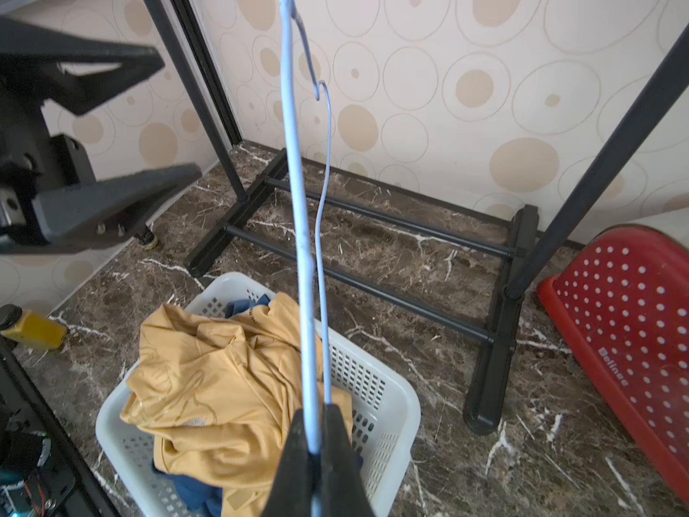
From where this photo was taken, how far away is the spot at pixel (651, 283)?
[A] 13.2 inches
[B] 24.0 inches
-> A
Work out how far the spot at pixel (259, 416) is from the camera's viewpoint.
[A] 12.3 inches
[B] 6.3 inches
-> A
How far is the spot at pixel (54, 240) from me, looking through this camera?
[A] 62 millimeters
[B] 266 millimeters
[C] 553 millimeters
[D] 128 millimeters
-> D
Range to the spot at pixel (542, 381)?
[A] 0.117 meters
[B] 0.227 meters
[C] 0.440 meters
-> C
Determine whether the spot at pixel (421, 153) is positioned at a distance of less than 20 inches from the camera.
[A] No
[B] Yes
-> A
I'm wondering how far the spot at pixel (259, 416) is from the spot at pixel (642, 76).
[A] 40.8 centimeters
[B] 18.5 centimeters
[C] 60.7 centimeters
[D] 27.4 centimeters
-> C
